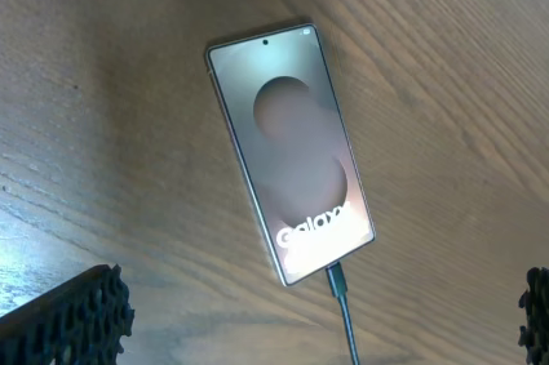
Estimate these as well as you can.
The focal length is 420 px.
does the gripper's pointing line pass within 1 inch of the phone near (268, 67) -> nope
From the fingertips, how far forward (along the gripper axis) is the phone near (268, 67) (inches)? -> Along where the gripper points, the separation between its tips and the phone near (268, 67) is 7.5 inches.
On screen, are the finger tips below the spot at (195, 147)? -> Yep.
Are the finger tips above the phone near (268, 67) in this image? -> Nope.
